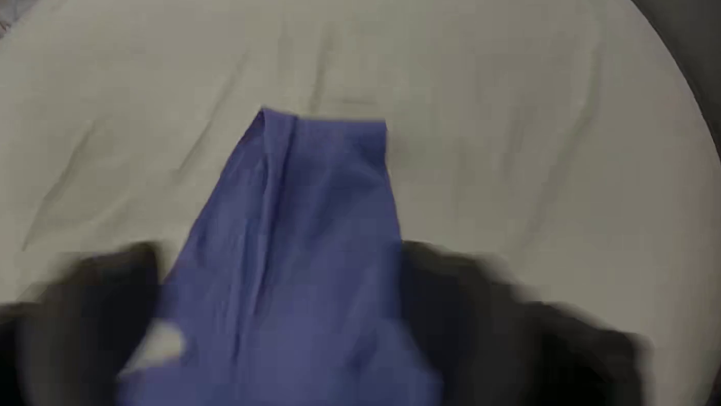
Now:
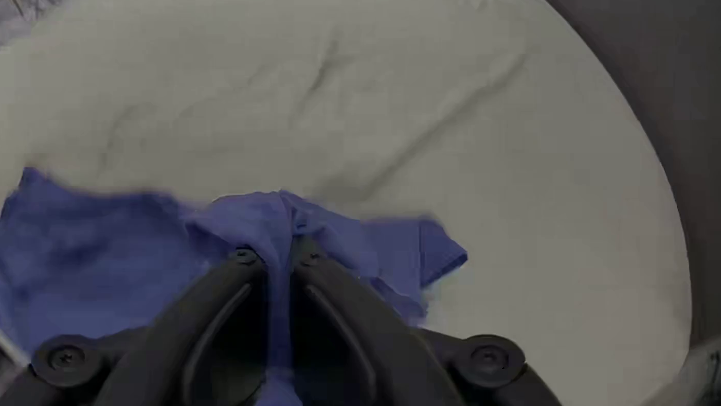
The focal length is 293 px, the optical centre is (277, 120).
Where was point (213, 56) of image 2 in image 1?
[129, 128]
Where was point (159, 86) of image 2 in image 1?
[61, 194]
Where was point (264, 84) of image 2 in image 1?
[201, 197]
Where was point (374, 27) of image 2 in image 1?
[395, 32]
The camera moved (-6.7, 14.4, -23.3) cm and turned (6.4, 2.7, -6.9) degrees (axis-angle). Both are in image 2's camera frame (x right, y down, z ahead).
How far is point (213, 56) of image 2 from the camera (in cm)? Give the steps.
Match in image 1: (129, 128)
Lens distortion: too large to triangulate
Depth by eye ≈ 53.6 cm
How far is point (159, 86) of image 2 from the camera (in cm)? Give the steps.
Match in image 1: (61, 194)
Lens distortion: too large to triangulate
Depth by eye ≈ 48.5 cm
